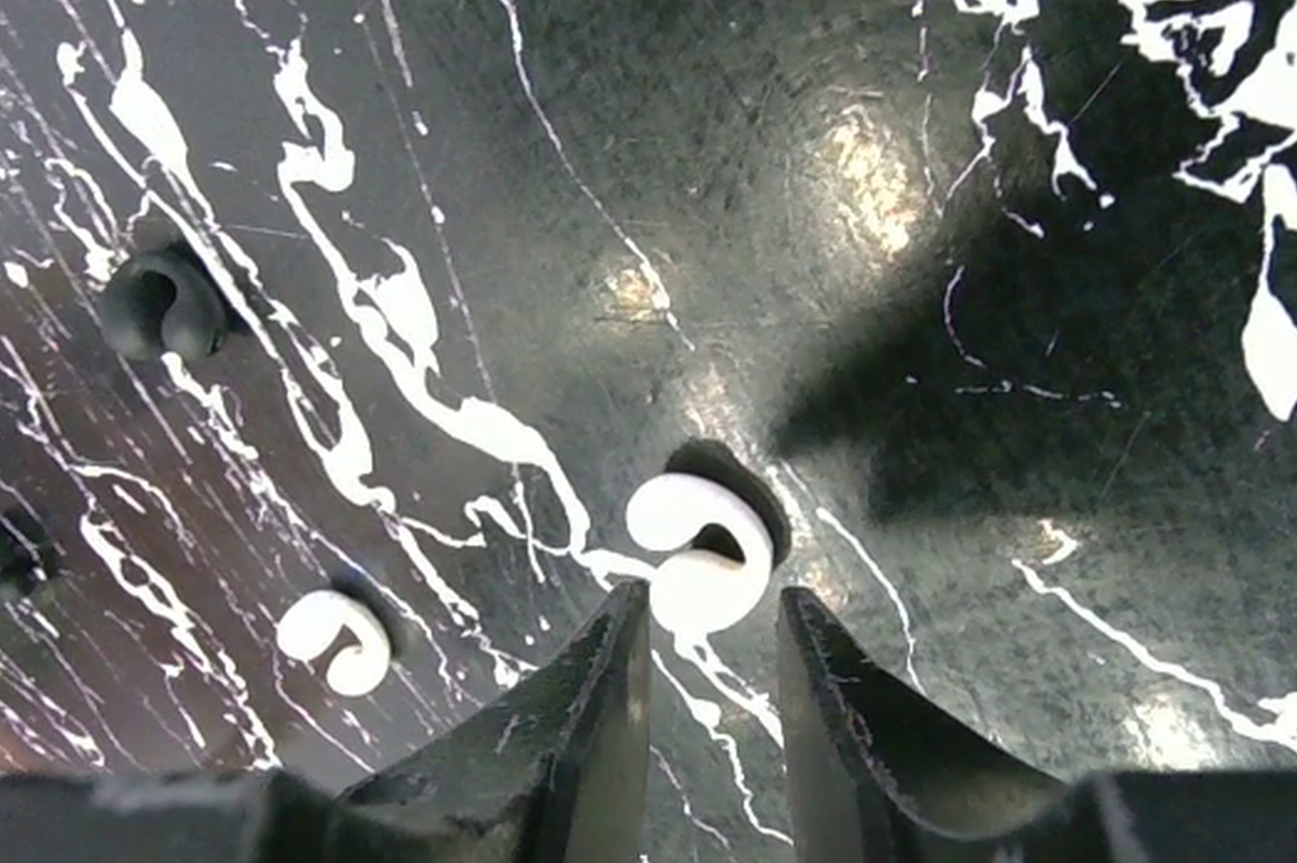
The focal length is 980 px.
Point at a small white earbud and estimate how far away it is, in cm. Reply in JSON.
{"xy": [316, 621], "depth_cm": 23.5}
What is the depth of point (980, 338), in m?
0.13
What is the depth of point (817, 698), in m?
0.10
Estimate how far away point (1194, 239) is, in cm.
11.1
